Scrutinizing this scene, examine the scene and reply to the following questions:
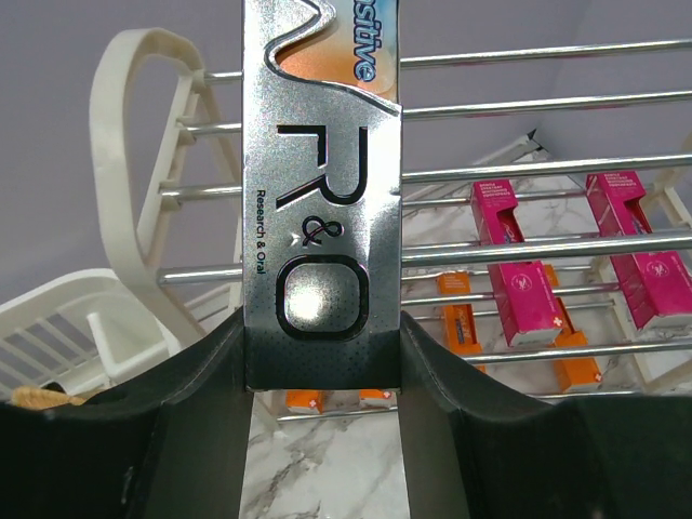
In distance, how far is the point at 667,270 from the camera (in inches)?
13.69

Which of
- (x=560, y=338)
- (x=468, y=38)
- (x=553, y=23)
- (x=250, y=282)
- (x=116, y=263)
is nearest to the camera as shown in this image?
(x=250, y=282)

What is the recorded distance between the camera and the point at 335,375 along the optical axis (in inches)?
4.95

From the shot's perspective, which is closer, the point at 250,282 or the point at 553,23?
the point at 250,282

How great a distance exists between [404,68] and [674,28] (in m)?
0.46

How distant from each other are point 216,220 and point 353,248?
0.44 metres

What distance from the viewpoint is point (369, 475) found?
1.579 ft

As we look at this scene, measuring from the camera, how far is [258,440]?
113 millimetres

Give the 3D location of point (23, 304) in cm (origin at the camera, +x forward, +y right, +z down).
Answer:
(43.6, -33.9, 4.1)

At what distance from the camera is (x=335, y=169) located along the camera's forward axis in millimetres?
126

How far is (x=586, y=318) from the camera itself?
0.57m

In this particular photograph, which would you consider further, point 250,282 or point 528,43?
point 528,43

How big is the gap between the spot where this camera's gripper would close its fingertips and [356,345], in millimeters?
26

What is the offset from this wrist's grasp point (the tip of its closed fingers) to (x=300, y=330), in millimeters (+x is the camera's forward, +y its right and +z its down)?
(-25, -8, 0)

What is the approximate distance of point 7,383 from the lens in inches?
19.45

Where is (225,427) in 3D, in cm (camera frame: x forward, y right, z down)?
(8.4, -2.5, 3.3)

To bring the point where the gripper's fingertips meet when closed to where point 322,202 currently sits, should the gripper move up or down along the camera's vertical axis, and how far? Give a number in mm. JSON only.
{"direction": "up", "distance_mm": 37}

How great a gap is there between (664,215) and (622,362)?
0.20m

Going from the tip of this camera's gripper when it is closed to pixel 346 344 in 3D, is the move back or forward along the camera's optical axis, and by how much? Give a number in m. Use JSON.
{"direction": "back", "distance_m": 0.024}

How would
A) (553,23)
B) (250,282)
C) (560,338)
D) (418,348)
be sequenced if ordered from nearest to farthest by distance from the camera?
(418,348)
(250,282)
(560,338)
(553,23)

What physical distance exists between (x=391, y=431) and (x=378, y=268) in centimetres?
43.1

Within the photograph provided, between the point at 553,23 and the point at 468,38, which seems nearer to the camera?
the point at 468,38

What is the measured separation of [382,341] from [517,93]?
0.67 m

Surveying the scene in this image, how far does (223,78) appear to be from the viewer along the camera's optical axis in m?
0.31

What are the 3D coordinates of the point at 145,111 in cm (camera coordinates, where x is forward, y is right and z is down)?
(38.4, -18.6, -14.0)

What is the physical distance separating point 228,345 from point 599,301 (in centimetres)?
59.0

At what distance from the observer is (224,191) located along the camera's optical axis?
246 millimetres
